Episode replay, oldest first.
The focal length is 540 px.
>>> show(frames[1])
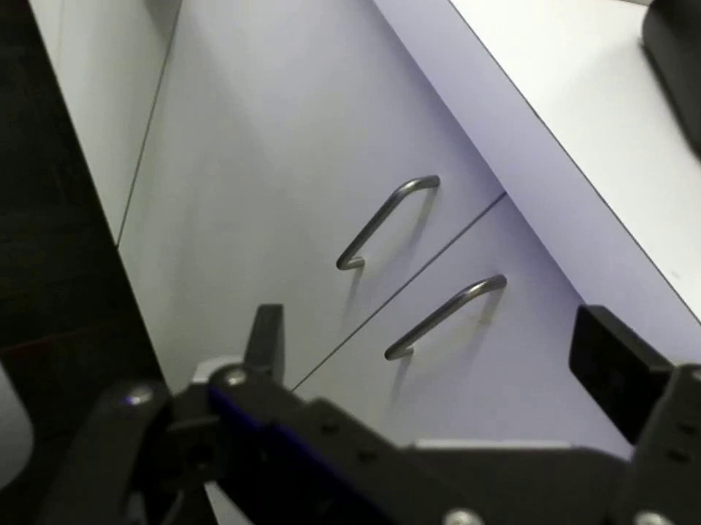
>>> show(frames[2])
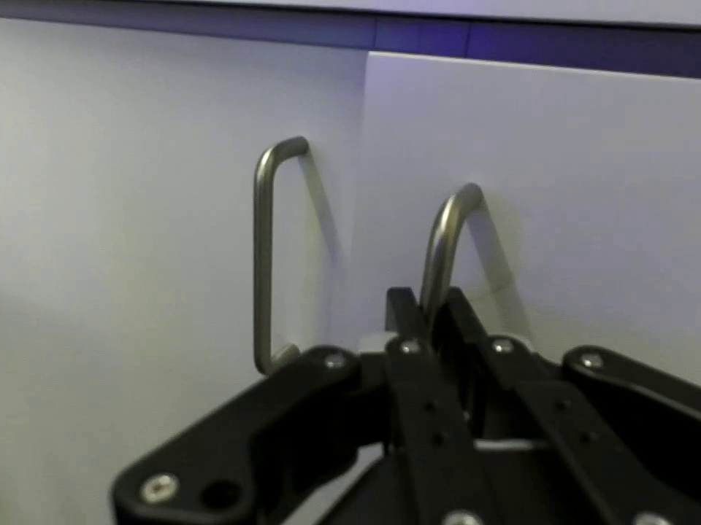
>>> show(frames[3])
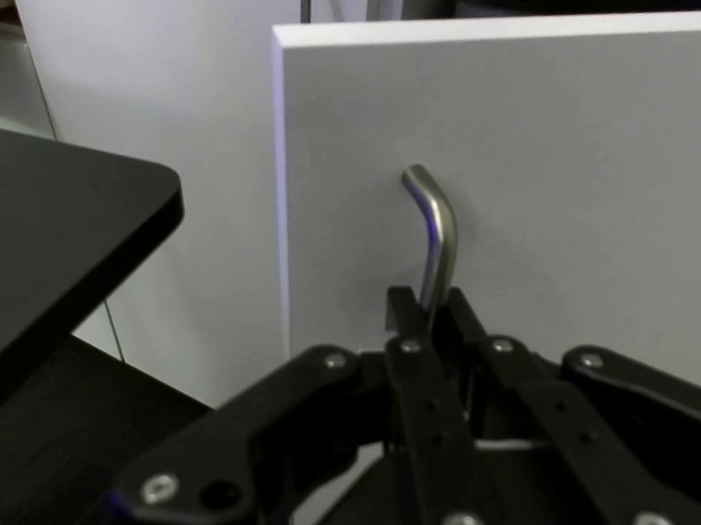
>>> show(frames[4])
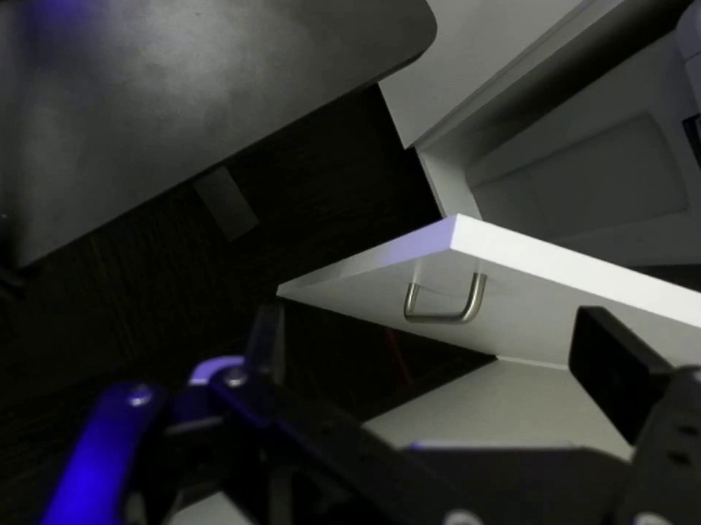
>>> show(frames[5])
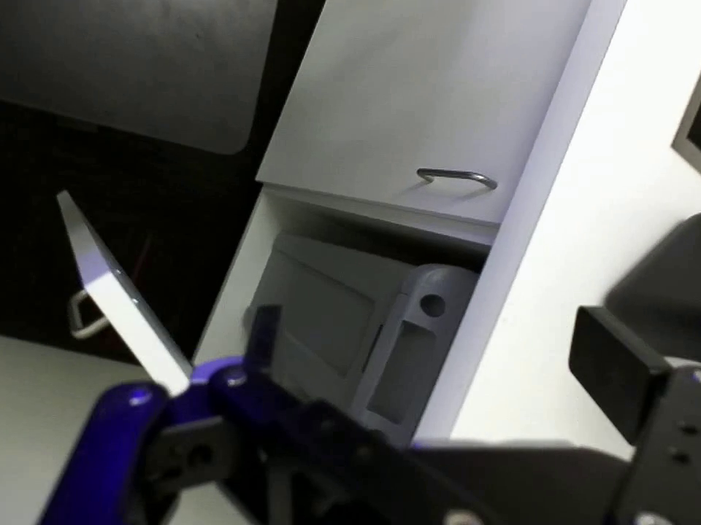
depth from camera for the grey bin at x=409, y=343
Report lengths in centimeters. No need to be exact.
66
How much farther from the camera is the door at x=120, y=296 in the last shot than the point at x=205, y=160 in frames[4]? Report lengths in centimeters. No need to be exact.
5
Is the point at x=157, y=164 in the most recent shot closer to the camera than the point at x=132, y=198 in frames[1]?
no
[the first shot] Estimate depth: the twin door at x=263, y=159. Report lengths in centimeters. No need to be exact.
54
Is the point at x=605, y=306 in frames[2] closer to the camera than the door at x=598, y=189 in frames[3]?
no
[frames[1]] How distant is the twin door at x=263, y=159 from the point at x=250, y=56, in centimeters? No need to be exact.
10
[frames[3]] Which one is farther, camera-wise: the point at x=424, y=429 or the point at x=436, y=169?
point at x=436, y=169
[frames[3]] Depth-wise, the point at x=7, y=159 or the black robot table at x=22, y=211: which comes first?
black robot table at x=22, y=211
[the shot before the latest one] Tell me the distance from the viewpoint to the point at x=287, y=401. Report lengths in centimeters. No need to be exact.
10
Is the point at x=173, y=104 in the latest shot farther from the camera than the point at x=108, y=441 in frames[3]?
no
